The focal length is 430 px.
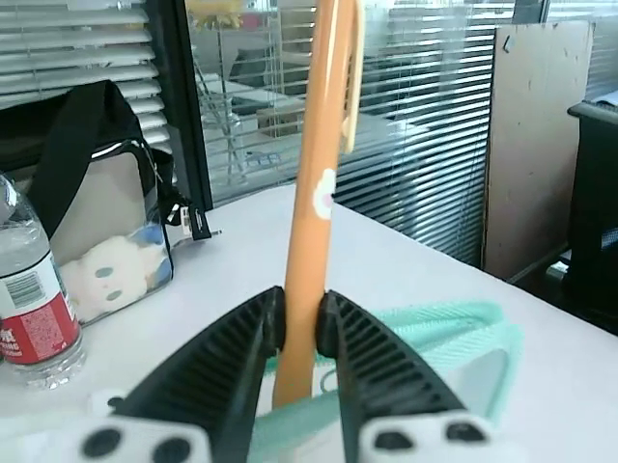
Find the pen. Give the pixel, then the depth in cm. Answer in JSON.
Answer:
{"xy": [323, 174], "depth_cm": 13.6}

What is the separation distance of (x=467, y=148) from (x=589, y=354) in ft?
2.734

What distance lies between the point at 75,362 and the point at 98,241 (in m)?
0.115

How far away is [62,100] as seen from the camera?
1.440ft

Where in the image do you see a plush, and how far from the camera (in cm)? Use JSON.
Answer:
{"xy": [108, 275], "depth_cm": 43.9}

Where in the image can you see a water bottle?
(29, 299)

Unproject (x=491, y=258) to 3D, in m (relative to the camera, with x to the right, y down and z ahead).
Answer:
(0.483, 0.076, 1.222)

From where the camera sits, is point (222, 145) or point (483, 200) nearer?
point (222, 145)

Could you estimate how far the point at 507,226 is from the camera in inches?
47.84

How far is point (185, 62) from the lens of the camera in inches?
24.01

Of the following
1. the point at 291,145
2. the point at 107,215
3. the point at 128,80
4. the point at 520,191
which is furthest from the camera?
the point at 520,191

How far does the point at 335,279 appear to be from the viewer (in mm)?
516

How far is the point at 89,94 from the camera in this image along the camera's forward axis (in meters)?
0.417

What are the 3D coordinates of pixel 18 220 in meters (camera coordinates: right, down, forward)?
(-0.225, -0.009, 0.327)

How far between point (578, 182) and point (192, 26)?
59.5cm

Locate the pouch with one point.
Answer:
[435,328]

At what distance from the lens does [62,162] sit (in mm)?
376

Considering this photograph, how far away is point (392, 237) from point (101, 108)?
37.9cm

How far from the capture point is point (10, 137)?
430 millimetres

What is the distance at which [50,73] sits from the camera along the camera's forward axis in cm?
54.0

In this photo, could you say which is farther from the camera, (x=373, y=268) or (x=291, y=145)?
(x=291, y=145)
